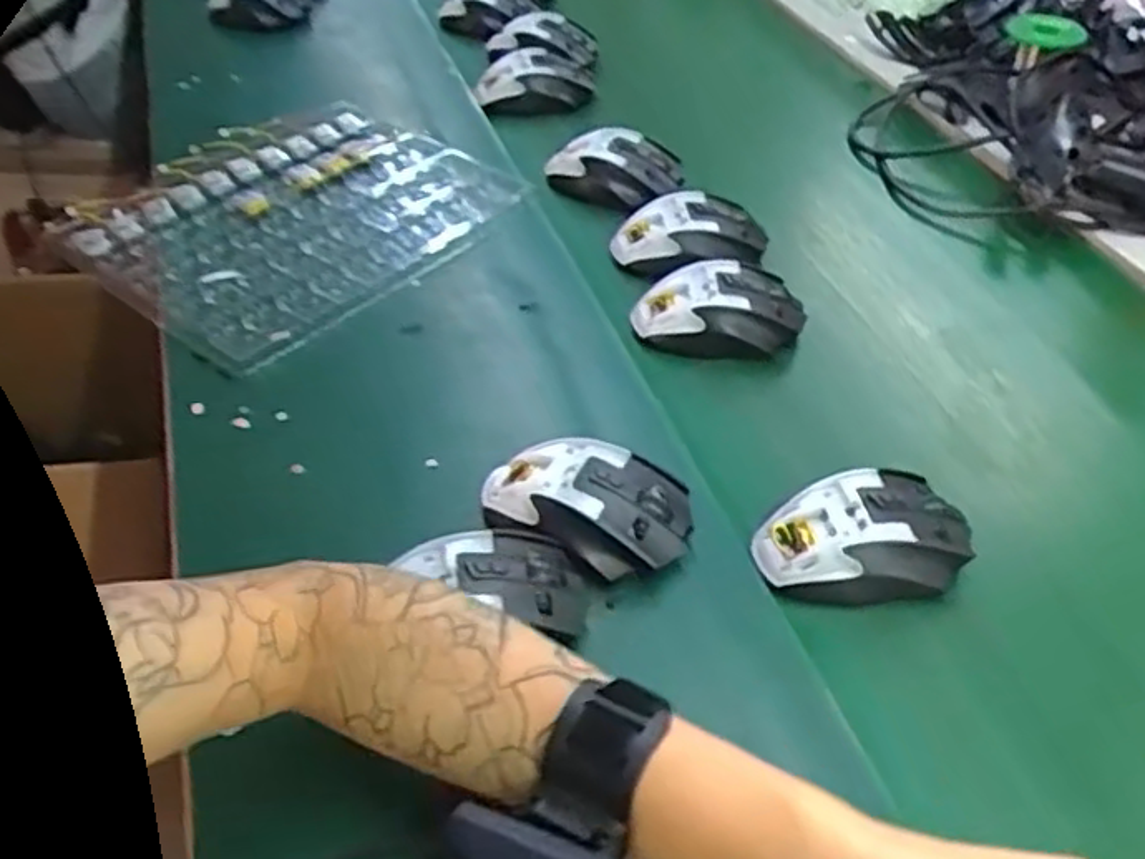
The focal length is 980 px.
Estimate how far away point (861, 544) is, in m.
0.514
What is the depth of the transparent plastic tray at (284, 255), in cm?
79.2
